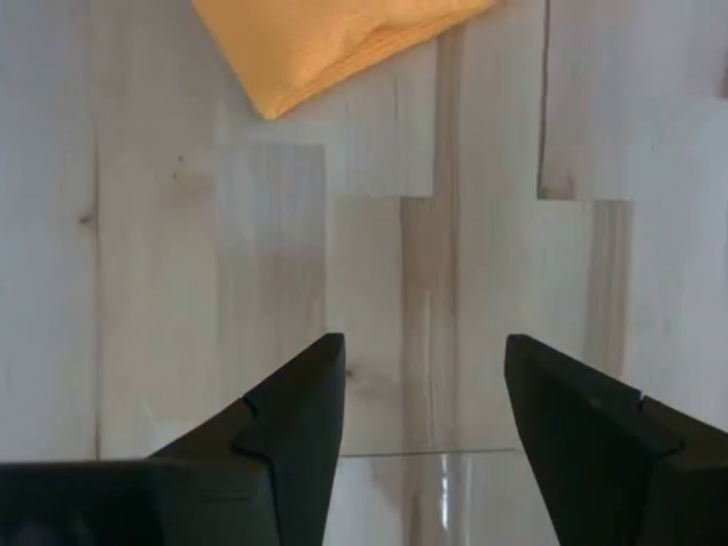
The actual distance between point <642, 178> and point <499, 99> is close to 7.0 centimeters.
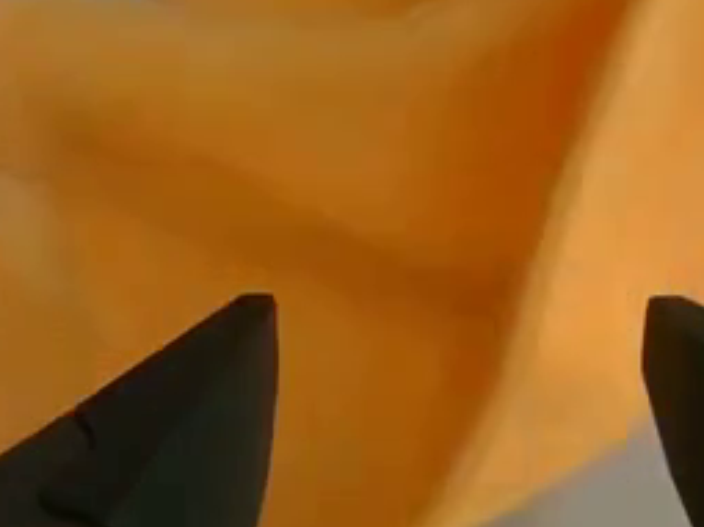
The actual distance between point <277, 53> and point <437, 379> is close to 8.4 centimeters.
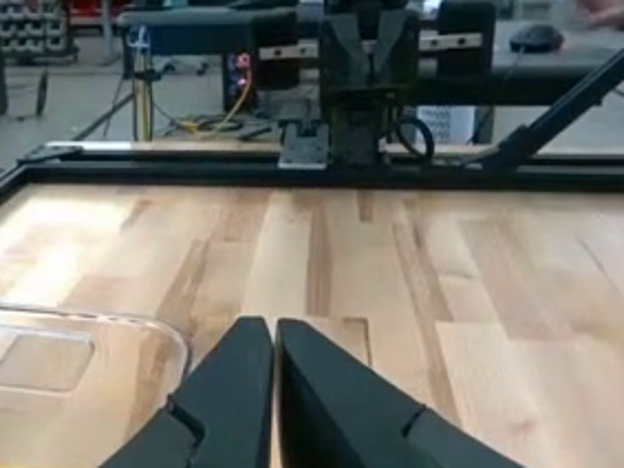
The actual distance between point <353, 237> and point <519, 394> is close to 16.8 centimeters.
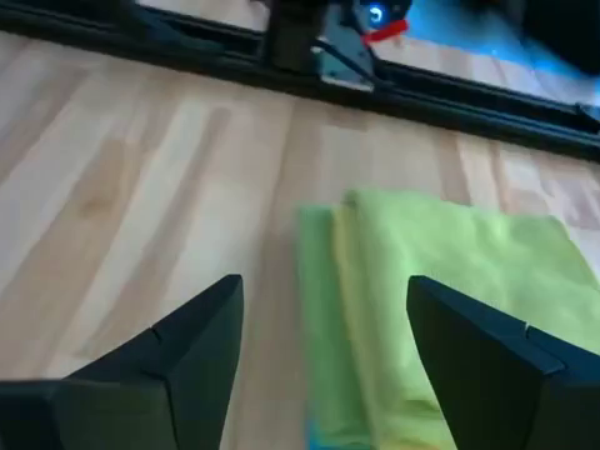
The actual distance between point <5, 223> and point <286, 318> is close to 18.9 centimeters.
